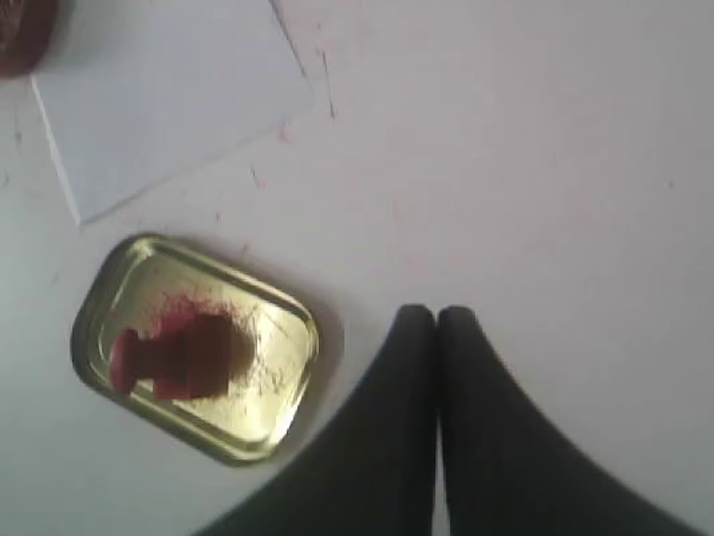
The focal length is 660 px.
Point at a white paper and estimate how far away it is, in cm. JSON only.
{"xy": [168, 79], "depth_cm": 37.2}
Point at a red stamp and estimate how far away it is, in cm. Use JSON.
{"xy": [168, 361], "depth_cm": 29.5}
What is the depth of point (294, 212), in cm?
33.3
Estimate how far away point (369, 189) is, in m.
0.33
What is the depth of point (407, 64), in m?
0.34
